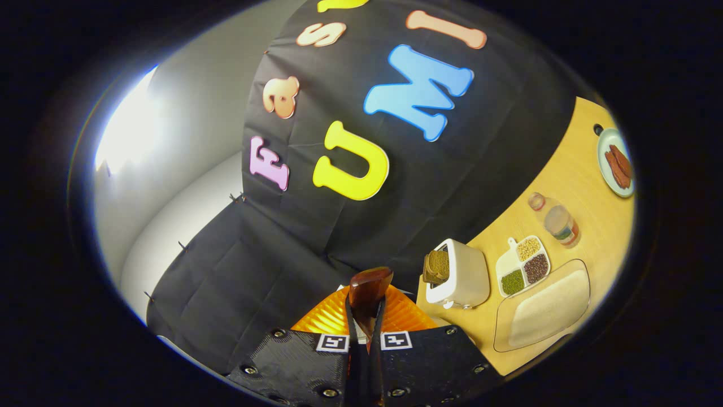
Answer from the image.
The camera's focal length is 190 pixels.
checking depth order, the surface at column 350, row 159 or the surface at column 406, row 126 nearer the camera?
Answer: the surface at column 406, row 126
Of the surface at column 488, row 94 and the surface at column 493, row 195, which has the smaller depth?
Answer: the surface at column 488, row 94
Tell me by how much the surface at column 292, row 189 is farther from the camera than the surface at column 471, row 214. Roughly is fine.
Answer: about 23 centimetres
The surface at column 396, row 157 — depth? Roughly is fine.
Answer: about 63 centimetres
So how far is the surface at column 493, row 195 from the surface at column 488, row 94? Roughly is fine.
Answer: about 41 centimetres
